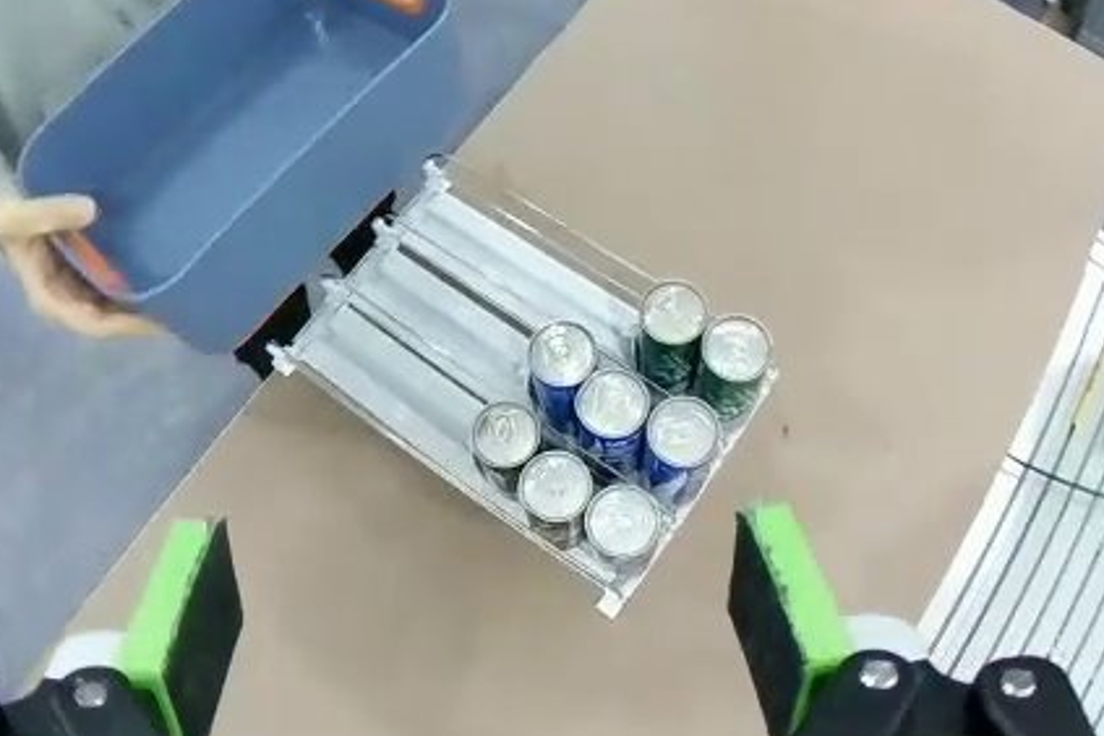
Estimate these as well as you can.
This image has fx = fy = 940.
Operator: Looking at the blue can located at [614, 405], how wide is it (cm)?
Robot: 4.6
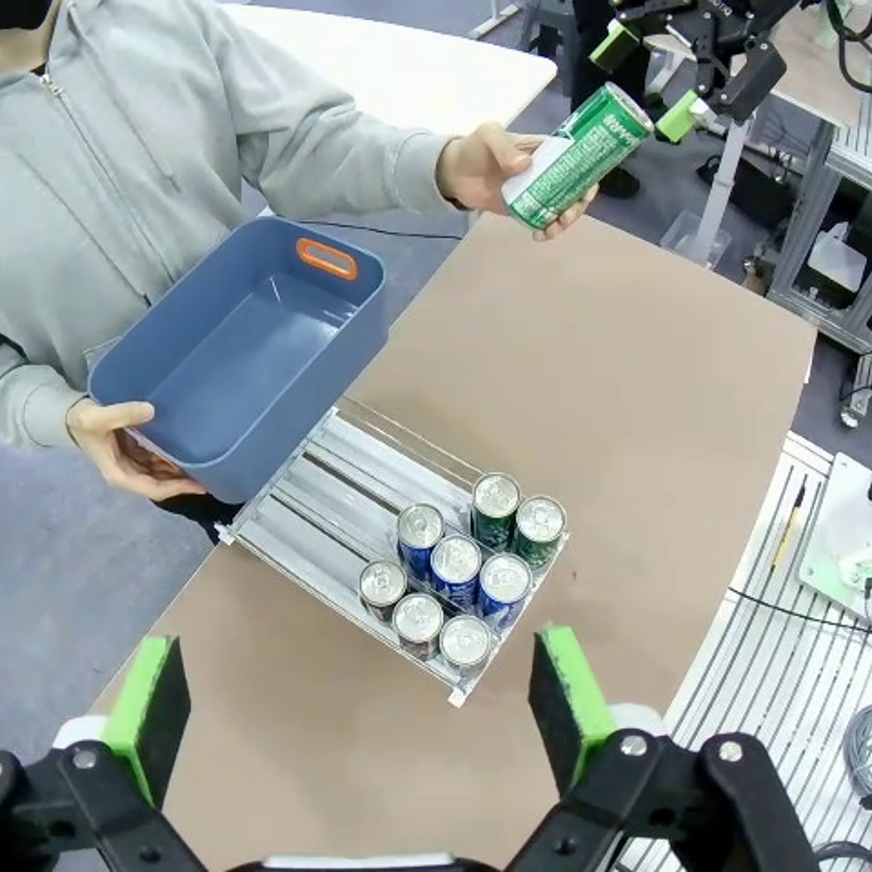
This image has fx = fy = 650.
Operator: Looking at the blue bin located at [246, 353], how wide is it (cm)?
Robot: 28.9
